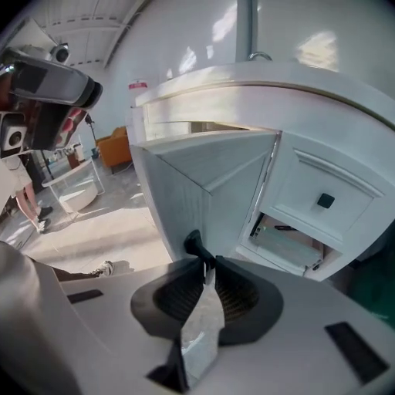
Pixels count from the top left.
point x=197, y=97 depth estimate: 28cm
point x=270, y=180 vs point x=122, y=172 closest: Point x=270, y=180
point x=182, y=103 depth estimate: 33cm
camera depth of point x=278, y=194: 24cm
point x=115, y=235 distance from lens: 76cm
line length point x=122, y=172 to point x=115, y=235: 125cm
